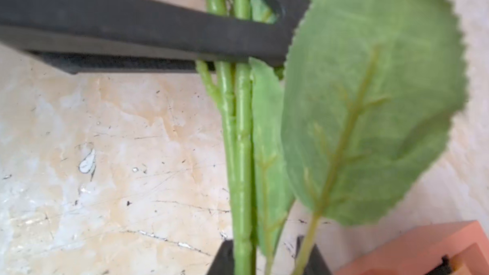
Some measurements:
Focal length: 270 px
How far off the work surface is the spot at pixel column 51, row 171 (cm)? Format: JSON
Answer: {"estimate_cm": 0.0}
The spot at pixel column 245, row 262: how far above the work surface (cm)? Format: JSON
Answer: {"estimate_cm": 13.1}
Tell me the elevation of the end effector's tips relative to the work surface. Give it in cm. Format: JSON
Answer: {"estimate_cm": 11.7}
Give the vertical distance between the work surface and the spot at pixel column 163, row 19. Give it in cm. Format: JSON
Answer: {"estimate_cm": 16.5}
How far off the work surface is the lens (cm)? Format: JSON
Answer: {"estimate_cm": 22.1}
